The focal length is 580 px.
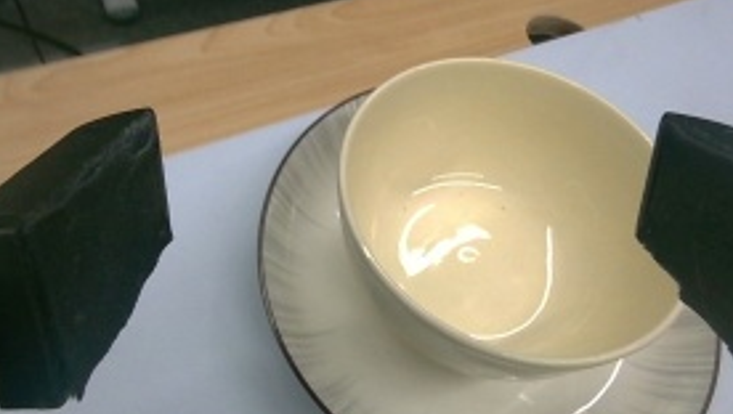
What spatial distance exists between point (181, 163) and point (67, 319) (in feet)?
0.672

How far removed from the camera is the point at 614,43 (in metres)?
0.367

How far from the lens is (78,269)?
7.1 cm

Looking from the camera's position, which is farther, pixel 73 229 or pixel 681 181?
pixel 681 181

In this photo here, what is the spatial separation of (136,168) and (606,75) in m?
0.328

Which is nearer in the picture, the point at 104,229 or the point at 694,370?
the point at 104,229

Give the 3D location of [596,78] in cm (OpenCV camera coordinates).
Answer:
(14.0, -7.9, 34.5)

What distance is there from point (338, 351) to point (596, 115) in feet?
0.435

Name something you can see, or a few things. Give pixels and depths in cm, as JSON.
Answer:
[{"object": "bowl", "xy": [492, 208], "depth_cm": 26.0}]

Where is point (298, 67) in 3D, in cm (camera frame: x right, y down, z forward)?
(-4.0, -8.4, 33.9)

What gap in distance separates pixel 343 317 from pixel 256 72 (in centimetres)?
16.8

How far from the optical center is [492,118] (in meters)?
0.236

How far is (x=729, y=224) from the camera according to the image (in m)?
0.081

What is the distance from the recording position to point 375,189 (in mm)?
234

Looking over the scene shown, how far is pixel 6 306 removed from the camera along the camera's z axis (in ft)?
0.207

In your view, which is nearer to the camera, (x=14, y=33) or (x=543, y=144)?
(x=543, y=144)

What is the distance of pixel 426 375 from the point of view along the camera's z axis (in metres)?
0.220

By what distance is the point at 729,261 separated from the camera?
0.267ft
